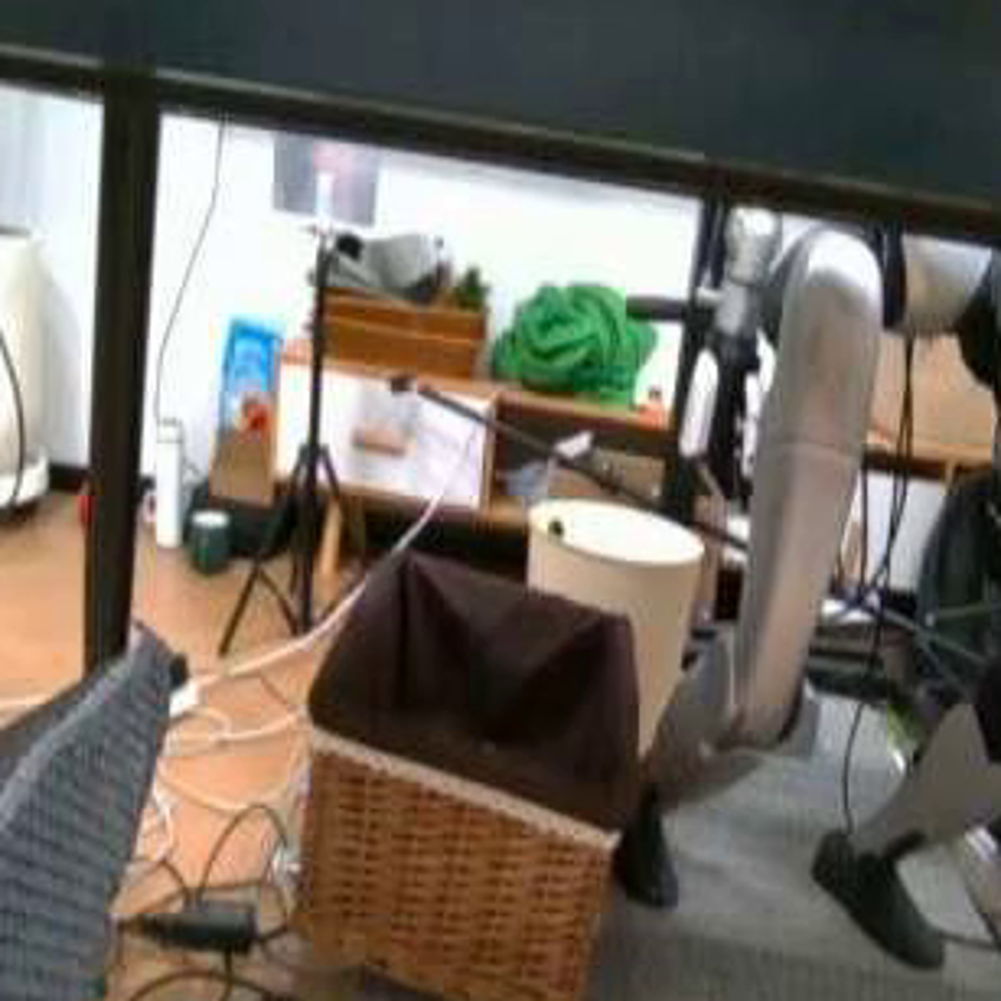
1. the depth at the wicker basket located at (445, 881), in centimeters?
About 102.7cm.
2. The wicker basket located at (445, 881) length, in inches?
About 11.4in.
